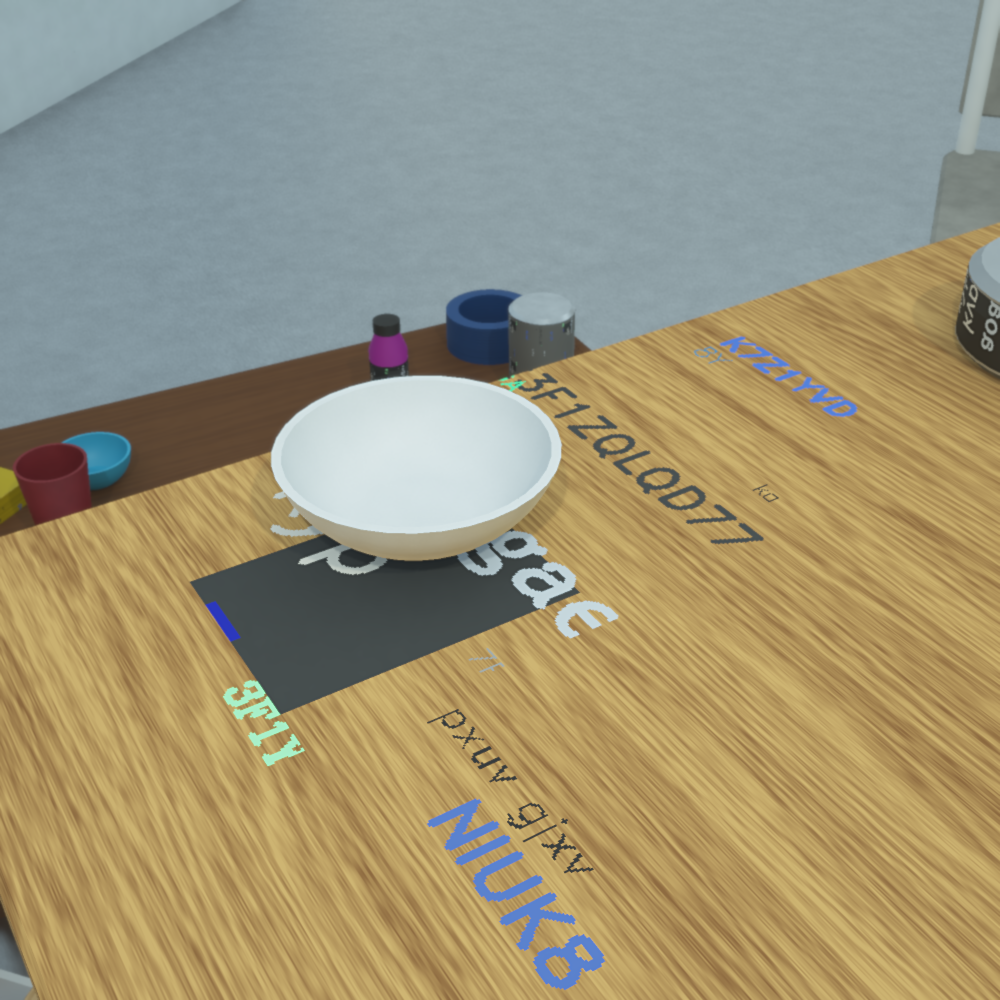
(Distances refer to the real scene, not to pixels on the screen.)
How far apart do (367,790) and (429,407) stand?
0.516 ft

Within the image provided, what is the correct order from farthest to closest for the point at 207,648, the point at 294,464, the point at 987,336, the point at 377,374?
1. the point at 377,374
2. the point at 987,336
3. the point at 294,464
4. the point at 207,648

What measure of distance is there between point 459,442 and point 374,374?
1030 mm

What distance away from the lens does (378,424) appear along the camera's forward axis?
450 millimetres

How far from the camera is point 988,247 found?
0.515 meters

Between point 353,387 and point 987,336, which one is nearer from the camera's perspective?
point 353,387

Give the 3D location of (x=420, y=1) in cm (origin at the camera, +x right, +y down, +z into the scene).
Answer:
(-26.9, -168.6, 450.9)

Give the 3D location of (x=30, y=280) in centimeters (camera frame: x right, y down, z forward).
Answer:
(-97.2, -45.4, 275.9)

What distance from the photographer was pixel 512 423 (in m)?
0.441

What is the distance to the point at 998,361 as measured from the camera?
0.494m

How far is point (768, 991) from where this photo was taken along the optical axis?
0.942 feet

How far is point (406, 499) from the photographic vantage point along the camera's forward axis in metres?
0.433

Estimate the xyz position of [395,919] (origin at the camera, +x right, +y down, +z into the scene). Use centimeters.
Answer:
(-2.4, 9.5, 30.3)

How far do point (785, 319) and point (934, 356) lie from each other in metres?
0.061

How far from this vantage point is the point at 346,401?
44.4 cm

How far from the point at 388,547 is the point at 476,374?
120.1cm

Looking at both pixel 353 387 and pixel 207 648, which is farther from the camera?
pixel 353 387

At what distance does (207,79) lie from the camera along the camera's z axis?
151.11 inches

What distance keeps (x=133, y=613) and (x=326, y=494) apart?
0.237 ft

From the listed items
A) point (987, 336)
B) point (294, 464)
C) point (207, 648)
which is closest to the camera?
point (207, 648)

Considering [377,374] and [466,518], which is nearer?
[466,518]

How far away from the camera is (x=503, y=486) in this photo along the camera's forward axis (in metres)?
0.434

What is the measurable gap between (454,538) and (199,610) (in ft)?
0.260
